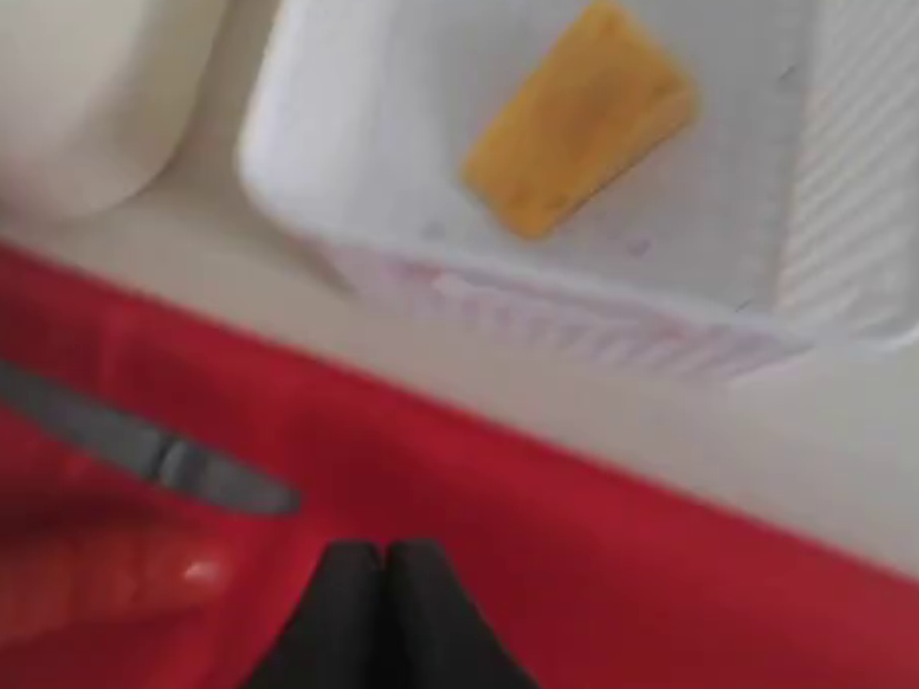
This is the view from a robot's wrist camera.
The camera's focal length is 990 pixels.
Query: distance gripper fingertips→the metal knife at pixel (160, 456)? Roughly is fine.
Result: 7 inches.
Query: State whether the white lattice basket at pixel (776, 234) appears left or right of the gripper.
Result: Right.
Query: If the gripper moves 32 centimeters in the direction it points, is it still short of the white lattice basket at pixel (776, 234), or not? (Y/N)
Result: N.
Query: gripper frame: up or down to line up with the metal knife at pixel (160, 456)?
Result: Down.
